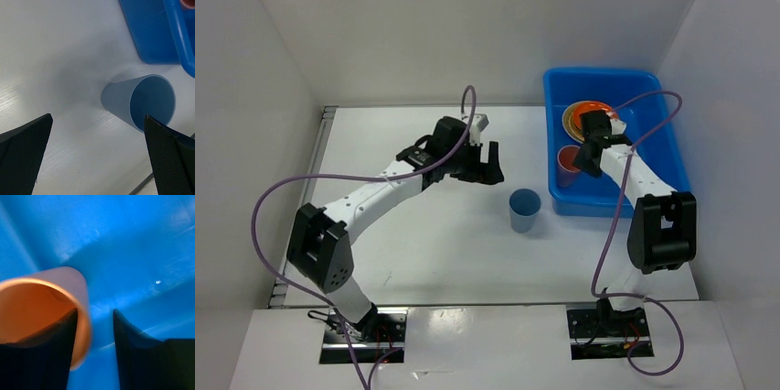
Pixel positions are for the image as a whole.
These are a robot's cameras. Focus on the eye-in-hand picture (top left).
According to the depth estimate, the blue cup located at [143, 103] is 30.0 centimetres from the camera.
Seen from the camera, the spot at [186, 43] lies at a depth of 21.7 centimetres.
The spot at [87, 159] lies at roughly 33.2 centimetres from the camera.
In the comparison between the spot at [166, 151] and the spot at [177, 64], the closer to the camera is the spot at [166, 151].
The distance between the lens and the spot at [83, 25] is 30.9 centimetres.
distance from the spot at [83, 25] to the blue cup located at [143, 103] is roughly 19.0 centimetres
